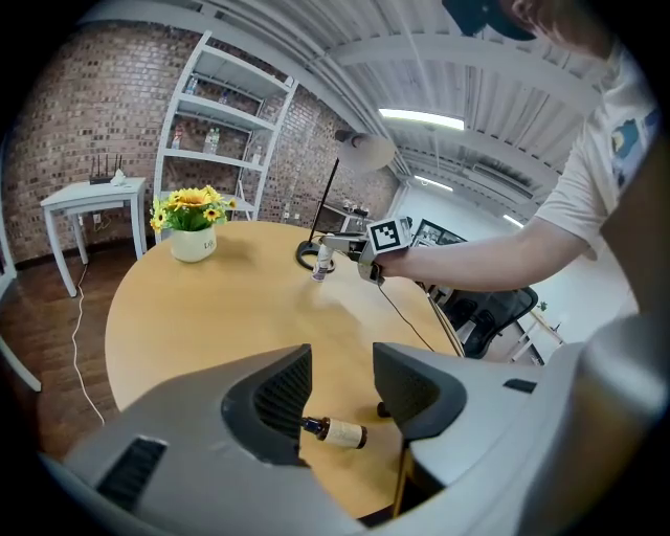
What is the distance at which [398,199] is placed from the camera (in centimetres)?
559.1

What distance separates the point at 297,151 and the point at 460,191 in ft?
15.854

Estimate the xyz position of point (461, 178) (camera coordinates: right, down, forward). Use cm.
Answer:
(336.5, -232.3, 337.0)

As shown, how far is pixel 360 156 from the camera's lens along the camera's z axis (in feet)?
1.291

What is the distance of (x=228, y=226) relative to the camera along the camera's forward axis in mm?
566

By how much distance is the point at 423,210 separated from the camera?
5.084 m

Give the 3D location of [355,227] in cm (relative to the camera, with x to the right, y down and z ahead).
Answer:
(50.7, -105.1, 459.7)

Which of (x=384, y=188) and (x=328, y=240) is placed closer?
(x=328, y=240)

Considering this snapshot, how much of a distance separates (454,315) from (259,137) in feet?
9.252

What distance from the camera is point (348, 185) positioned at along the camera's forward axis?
3.542m

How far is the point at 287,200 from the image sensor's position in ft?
8.301

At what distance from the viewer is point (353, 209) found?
3.000 meters

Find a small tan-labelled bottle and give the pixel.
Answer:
(335, 432)

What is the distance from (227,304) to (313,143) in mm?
2904

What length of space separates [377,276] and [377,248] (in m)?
0.077

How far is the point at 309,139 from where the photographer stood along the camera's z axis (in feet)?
7.122

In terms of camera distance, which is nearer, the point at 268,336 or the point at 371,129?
the point at 268,336

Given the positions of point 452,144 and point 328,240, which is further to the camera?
point 452,144
